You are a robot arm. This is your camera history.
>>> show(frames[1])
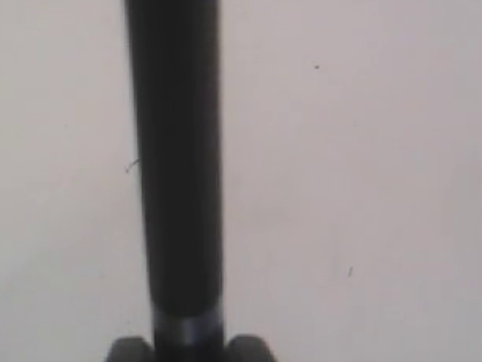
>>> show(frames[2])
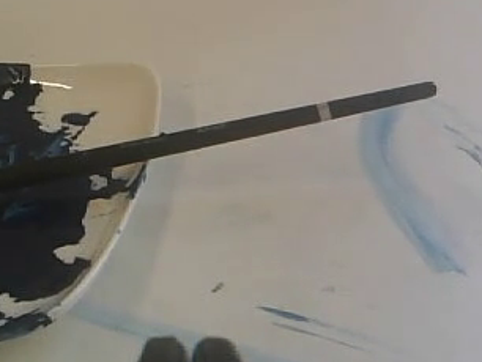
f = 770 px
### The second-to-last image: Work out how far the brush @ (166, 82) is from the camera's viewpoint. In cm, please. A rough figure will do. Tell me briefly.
It's about 8cm away.

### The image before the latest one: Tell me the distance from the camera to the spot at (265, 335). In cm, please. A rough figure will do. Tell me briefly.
39cm.

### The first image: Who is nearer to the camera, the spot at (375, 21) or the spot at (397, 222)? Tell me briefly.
It's the spot at (397, 222).

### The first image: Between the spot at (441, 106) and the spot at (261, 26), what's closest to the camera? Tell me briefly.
The spot at (441, 106), it seems.

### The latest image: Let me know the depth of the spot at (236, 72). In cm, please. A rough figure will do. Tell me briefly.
Approximately 52cm.

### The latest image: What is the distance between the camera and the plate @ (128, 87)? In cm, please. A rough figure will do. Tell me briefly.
47cm, roughly.

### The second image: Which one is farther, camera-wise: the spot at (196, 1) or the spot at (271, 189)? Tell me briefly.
The spot at (196, 1) sits farther back.

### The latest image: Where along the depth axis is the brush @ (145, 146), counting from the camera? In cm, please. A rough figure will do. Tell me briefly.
The depth is 39cm.

